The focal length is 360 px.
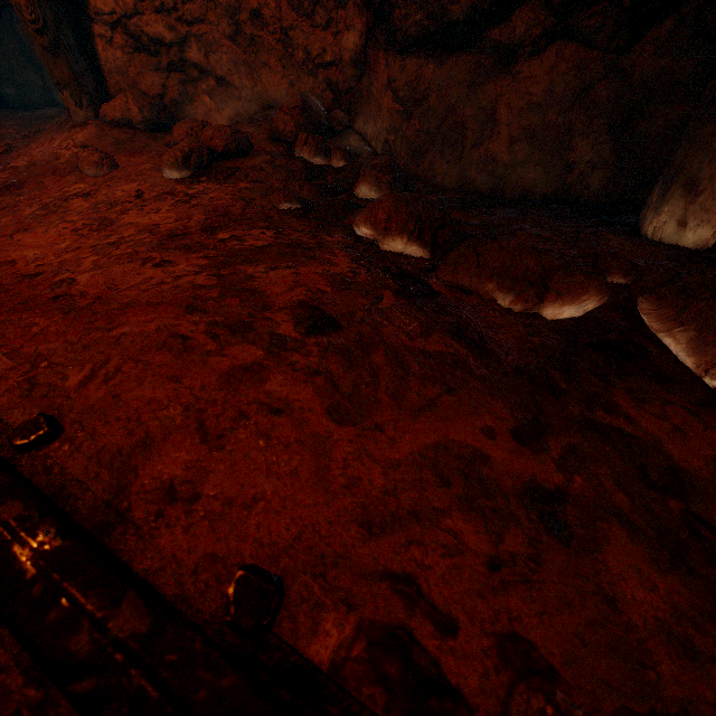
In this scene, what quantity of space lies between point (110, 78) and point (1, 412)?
304cm

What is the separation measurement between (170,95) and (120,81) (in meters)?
0.32

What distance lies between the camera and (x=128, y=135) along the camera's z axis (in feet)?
8.11

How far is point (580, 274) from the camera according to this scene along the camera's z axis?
97cm

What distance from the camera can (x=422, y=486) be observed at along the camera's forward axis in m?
0.54

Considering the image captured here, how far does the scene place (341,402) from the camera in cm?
64

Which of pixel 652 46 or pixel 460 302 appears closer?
pixel 460 302

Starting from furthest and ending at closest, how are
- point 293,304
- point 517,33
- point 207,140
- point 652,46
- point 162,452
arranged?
point 207,140 → point 517,33 → point 652,46 → point 293,304 → point 162,452

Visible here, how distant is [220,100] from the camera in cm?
275

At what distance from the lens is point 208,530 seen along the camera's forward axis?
472 millimetres

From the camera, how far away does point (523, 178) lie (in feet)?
5.83

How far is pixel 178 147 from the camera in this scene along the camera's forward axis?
188 centimetres

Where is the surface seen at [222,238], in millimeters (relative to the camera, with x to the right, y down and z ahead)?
(-483, -423, 1272)

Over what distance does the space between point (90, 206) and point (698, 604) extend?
2.49m

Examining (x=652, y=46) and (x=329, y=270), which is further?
(x=652, y=46)

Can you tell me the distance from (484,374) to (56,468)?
30.8 inches

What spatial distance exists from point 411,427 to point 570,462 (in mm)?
332

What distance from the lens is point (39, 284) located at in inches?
41.9

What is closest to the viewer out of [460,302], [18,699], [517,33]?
[18,699]

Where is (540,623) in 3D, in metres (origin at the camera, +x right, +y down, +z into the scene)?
(0.24, 0.35, 0.47)

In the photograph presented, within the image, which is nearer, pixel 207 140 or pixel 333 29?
pixel 207 140

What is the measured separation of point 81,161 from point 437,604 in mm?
2773

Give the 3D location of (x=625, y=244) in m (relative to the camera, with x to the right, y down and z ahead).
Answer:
(1.00, -0.42, 1.34)
